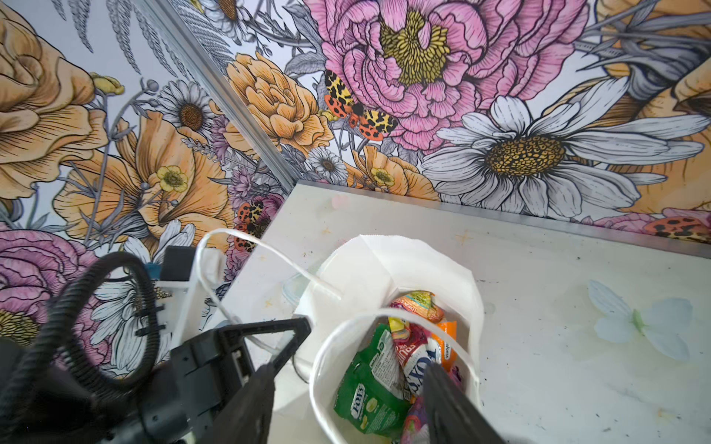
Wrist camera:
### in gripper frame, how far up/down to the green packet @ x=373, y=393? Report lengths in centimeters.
23.2 centimeters down

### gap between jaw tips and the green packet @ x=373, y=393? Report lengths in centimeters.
about 27.2 centimeters

